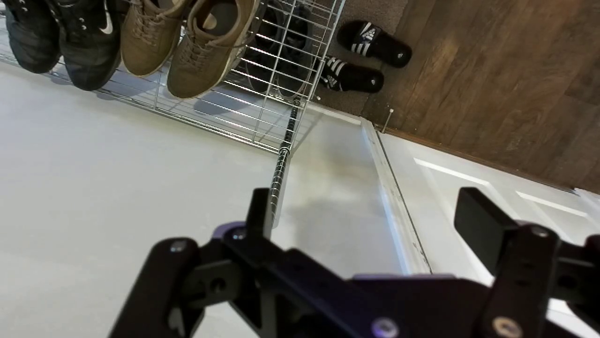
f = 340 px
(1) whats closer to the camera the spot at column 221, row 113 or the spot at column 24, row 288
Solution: the spot at column 24, row 288
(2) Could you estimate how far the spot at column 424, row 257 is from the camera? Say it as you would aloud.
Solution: seven hundred nine millimetres
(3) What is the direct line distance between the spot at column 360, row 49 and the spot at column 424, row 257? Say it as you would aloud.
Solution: six hundred thirty-four millimetres
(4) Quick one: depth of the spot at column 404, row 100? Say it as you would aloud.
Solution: one thousand one hundred thirty-three millimetres
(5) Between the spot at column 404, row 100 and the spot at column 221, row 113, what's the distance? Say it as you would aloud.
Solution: six hundred two millimetres
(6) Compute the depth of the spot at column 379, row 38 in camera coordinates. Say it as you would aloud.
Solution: one thousand fifteen millimetres
